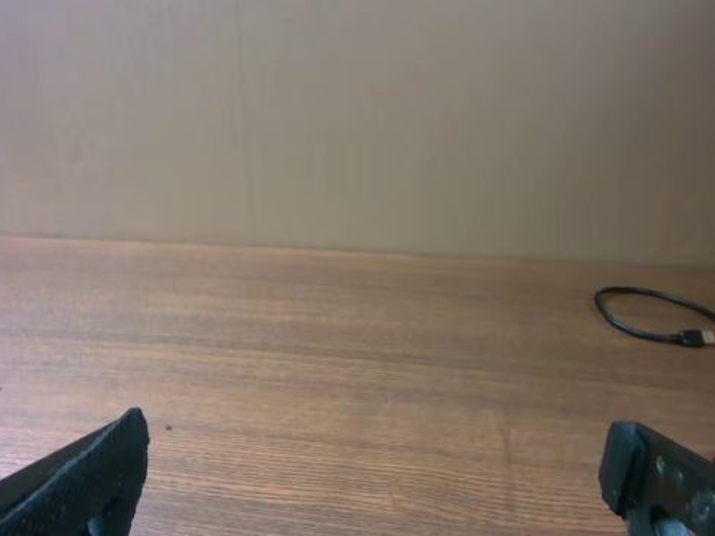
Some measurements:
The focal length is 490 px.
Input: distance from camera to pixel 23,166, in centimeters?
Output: About 66.2 centimeters
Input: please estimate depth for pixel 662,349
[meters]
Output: About 0.434 meters
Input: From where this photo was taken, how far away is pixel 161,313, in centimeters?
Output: About 50.6 centimeters
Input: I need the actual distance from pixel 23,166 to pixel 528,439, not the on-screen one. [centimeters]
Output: About 70.2 centimeters
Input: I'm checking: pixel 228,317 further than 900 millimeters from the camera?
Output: Nope
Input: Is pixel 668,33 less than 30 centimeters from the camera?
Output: Nope
